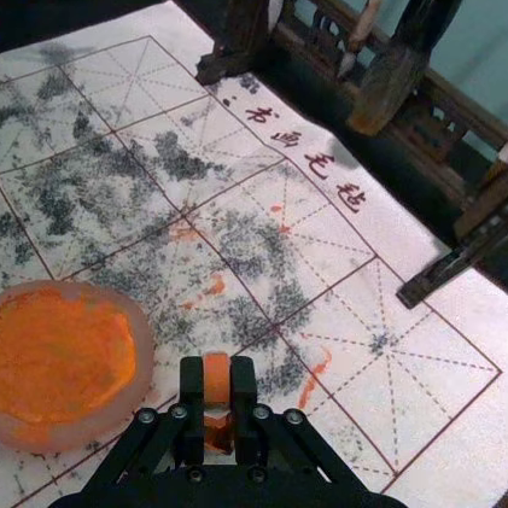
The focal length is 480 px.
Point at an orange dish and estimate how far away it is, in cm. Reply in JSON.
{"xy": [56, 362], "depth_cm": 24.6}
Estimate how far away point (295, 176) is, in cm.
36.2
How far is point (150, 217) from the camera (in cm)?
33.5
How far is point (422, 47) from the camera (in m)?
0.264
